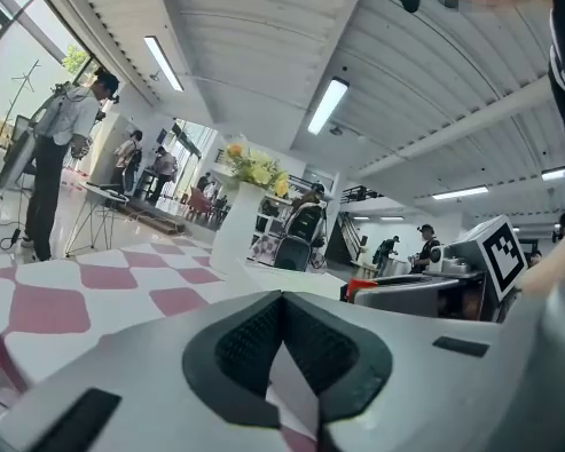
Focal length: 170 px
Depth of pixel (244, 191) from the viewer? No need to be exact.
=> 0.44 metres
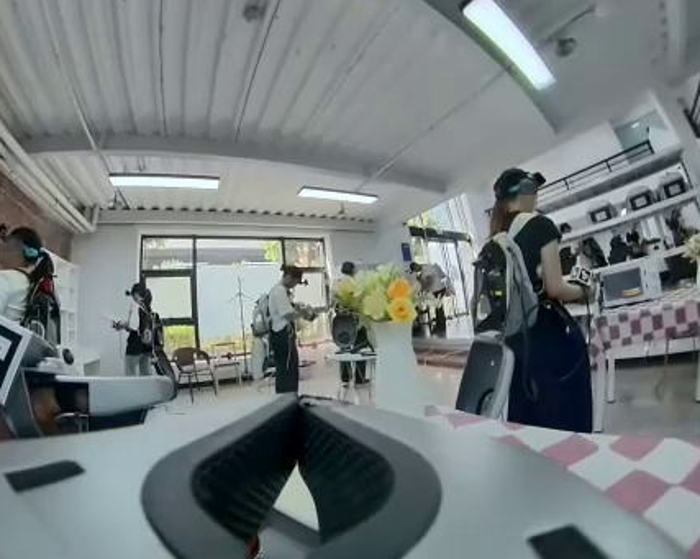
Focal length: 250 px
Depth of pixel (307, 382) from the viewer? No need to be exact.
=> 3.30 metres
